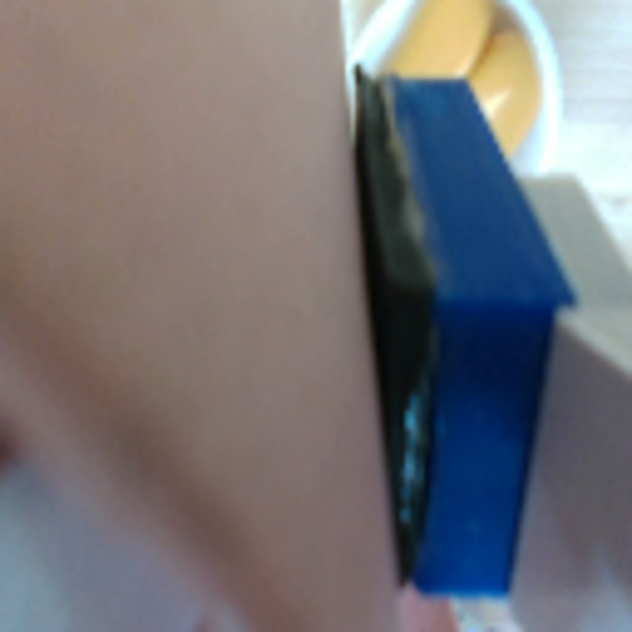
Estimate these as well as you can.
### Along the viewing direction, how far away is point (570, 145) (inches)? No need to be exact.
14 inches.

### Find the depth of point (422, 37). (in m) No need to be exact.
0.32 meters.

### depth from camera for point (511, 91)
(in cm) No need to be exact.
32 centimeters.

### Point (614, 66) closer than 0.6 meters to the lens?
Yep.

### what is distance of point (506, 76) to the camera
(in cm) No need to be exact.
32 centimeters.

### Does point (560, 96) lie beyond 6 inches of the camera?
Yep.

